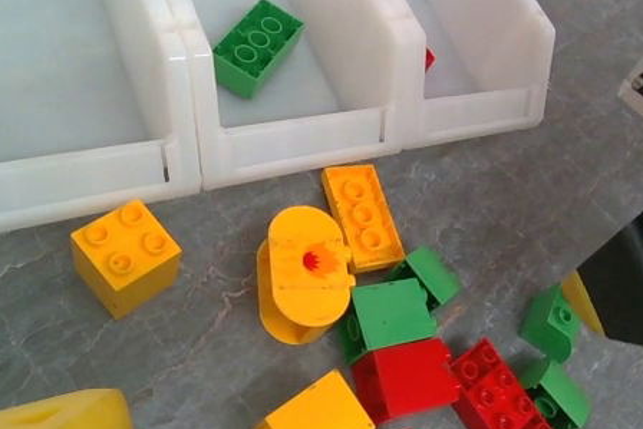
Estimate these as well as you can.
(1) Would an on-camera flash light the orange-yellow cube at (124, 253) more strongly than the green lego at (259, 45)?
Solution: Yes.
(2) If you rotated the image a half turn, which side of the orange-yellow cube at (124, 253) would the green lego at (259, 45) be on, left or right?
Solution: Left.
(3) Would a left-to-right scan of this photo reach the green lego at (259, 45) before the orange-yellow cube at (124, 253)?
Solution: No.
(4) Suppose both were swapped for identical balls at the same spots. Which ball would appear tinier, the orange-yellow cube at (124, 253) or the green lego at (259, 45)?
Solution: The green lego.
